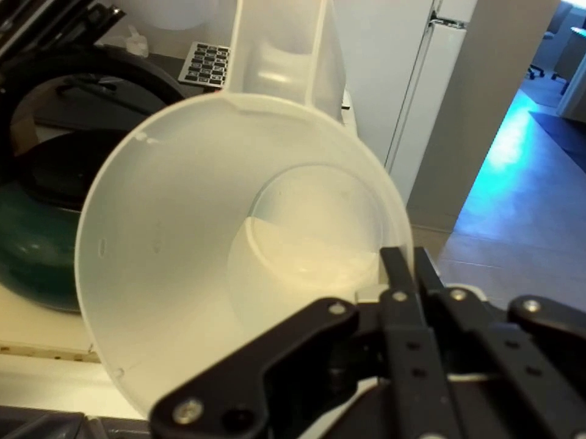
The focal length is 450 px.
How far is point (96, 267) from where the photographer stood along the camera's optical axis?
19.0cm

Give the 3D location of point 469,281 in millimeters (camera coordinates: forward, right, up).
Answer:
(2030, 823, -292)

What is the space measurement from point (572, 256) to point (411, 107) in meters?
1.867

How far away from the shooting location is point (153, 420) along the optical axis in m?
0.083

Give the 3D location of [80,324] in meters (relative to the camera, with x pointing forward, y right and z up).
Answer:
(0.403, -0.184, -0.091)

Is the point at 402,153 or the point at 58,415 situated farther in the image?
the point at 402,153

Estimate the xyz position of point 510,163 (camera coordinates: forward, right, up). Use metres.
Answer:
(3.271, 1.640, 0.422)

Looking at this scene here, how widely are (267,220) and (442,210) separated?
6.670 feet

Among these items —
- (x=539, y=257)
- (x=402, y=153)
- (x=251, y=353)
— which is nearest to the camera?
(x=251, y=353)

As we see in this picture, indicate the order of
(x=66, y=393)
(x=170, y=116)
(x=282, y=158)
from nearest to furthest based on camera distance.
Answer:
1. (x=170, y=116)
2. (x=282, y=158)
3. (x=66, y=393)

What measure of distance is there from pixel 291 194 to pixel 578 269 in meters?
2.540

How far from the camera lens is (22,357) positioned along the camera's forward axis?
37.8 centimetres

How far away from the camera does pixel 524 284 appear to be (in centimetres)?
208.4

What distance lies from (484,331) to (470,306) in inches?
0.73

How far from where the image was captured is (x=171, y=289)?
0.215 metres

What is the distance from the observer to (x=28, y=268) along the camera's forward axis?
37.2 centimetres

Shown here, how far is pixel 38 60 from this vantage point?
35.7 cm

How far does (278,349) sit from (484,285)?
7.048 feet

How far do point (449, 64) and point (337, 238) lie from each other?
0.915 m

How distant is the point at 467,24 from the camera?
3.080 ft

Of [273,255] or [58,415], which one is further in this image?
[58,415]

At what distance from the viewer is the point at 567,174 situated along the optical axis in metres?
3.264

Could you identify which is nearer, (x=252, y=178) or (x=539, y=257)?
(x=252, y=178)
